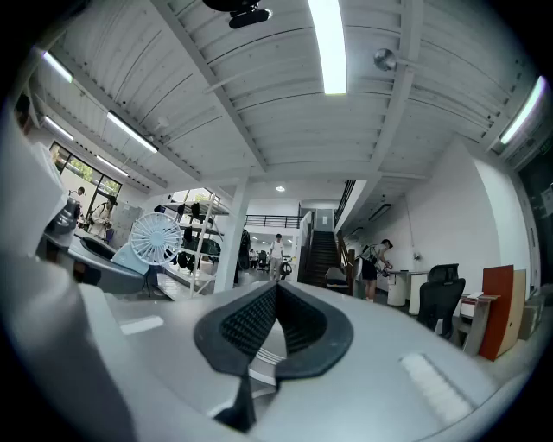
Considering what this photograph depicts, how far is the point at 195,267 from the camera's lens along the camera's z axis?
158.8cm

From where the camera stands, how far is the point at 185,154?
7.566ft

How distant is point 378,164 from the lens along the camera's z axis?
66.81 inches

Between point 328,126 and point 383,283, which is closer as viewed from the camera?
point 328,126

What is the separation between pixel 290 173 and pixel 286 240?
4.05 meters

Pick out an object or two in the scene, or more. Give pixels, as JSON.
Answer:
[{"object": "fan", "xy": [154, 239]}]

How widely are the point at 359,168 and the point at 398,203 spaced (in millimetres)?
1972

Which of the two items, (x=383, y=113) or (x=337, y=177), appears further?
(x=337, y=177)

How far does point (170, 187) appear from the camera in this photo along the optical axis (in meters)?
3.50

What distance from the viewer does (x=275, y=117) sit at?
1.50m

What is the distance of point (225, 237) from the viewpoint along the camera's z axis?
6.964ft

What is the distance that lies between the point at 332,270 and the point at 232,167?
3.16 m

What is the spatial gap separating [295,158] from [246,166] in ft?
3.40

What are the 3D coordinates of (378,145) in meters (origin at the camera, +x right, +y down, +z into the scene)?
(1.444, -1.050, 1.510)

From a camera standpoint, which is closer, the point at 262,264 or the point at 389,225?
the point at 389,225

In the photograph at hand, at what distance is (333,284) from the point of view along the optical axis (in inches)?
94.11

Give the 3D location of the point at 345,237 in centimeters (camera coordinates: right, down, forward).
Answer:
(288.2, 95.9, 545.7)

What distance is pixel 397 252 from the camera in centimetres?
260.3
